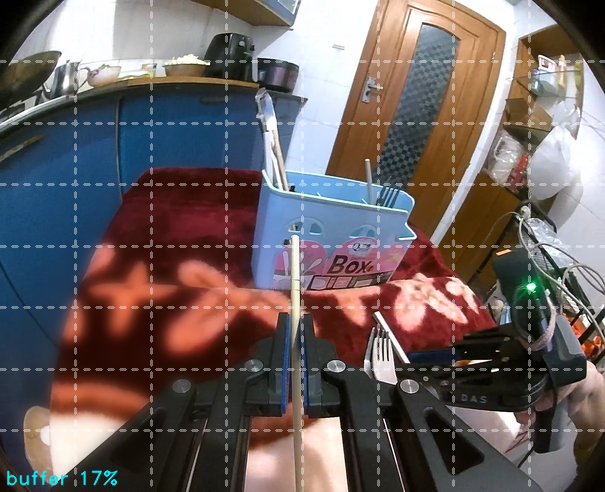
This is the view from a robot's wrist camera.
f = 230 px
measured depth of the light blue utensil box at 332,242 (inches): 9
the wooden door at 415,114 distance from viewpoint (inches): 43
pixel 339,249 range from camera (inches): 9
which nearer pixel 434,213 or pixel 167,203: pixel 167,203
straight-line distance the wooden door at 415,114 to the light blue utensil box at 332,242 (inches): 55
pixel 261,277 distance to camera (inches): 10
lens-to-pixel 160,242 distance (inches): 10
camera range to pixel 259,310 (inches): 8
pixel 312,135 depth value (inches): 54
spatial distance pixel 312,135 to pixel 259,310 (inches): 57
